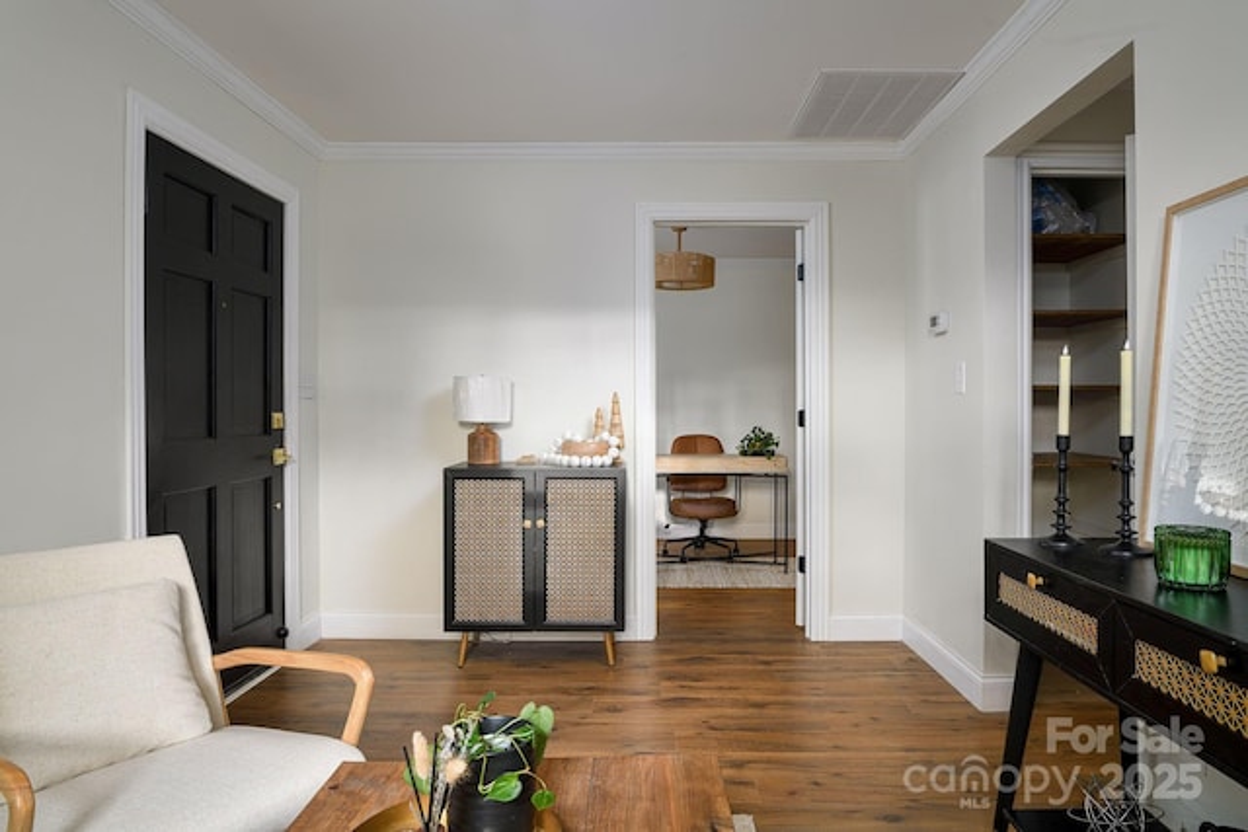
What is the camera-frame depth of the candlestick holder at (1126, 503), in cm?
165.7
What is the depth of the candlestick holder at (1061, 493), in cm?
182.0
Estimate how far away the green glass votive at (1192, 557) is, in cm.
135.5
